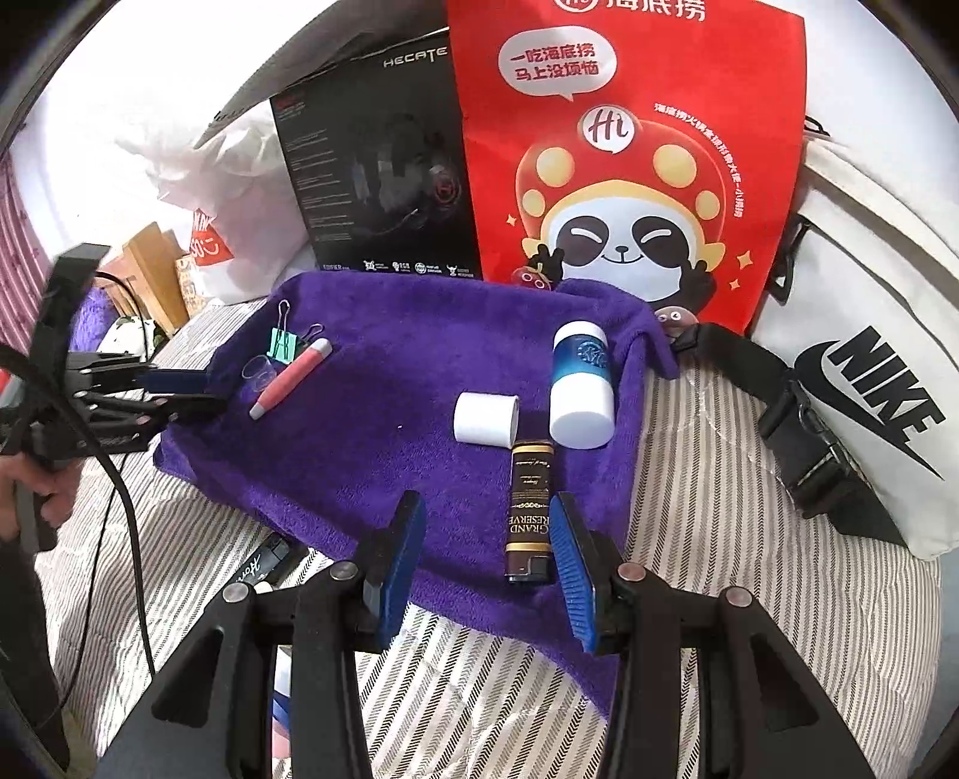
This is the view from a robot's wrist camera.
The white cylinder located at (484,420) reaches the red panda bag located at (634,136) after moving, by the camera's directions, 4 inches to the right, 7 inches up and 1 inch back.
The answer for where the white cylinder located at (484,420) is vertically in the image relative to the black box located at (371,130) is down.
If the robot picked up the black box located at (371,130), it would carry it to the red panda bag located at (634,136) by moving it to the right in the frame.
